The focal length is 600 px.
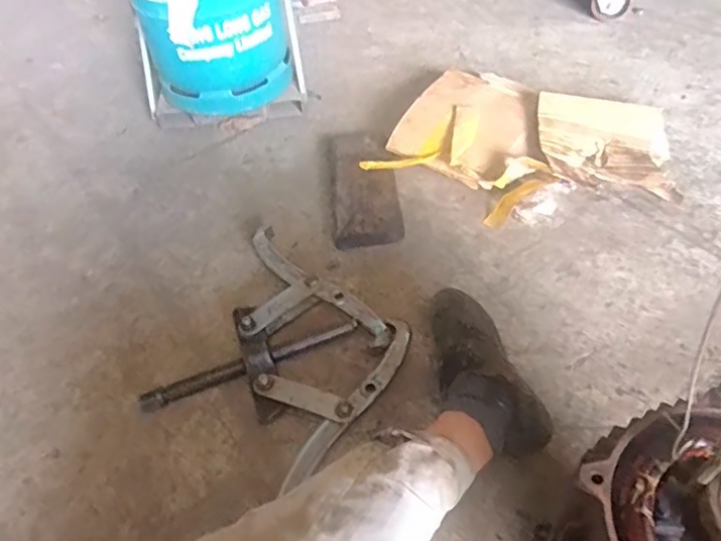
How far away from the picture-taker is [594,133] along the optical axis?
1.173 m

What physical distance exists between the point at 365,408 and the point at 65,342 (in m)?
0.525

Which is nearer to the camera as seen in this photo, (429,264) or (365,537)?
(365,537)

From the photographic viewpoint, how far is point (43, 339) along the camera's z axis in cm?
100.1

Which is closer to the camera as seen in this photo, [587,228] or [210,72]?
[587,228]

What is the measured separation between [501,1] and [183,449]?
144.1 cm

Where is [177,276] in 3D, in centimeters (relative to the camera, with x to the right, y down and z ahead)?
(-31.7, 1.0, 104.0)

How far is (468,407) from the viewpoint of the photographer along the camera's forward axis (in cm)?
74.3

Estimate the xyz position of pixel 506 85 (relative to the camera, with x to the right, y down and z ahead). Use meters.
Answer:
(0.324, -0.409, 1.326)

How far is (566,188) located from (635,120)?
248 mm

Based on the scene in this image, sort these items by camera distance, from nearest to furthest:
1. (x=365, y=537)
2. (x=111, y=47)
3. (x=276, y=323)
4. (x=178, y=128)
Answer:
(x=365, y=537)
(x=276, y=323)
(x=178, y=128)
(x=111, y=47)

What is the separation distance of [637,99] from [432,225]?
0.602 m

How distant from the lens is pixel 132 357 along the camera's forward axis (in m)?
0.938

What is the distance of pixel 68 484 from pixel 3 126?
100.9cm

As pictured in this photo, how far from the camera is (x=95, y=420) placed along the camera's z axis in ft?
2.871

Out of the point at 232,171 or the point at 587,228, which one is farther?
the point at 232,171

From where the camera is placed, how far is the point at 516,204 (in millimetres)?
1061

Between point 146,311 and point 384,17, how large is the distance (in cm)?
107.4

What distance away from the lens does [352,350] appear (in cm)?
89.9

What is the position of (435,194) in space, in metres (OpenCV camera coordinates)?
(0.140, -0.143, 1.126)

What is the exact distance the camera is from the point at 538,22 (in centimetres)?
155.7

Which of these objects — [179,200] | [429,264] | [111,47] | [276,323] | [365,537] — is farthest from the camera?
[111,47]

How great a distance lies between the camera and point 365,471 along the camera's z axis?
2.022 feet
